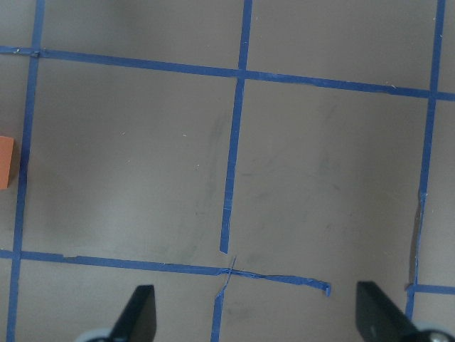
[INFO] the orange block at column 7, row 142 camera depth: 37.6 centimeters
[INFO] the orange block at column 7, row 142 offset from gripper (L/R): Left 26.7 centimeters
